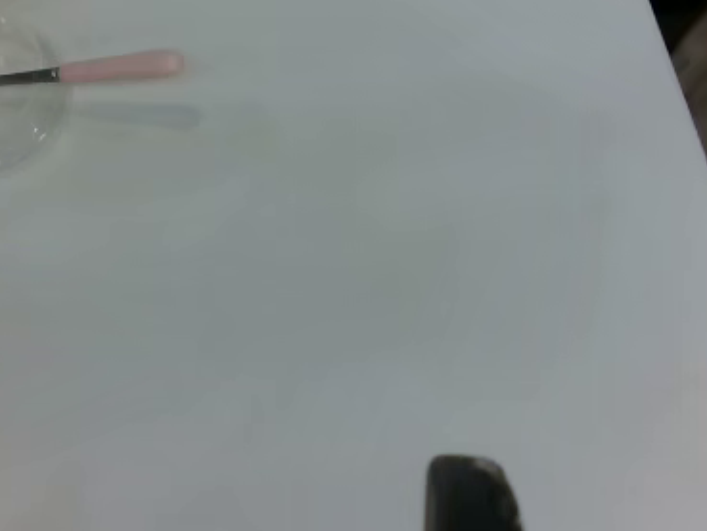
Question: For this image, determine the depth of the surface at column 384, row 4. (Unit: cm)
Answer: 56.5

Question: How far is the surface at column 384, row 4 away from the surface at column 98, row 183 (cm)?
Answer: 16.6

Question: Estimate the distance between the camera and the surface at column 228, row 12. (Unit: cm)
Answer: 55.7

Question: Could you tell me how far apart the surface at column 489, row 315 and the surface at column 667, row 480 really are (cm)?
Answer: 9.4

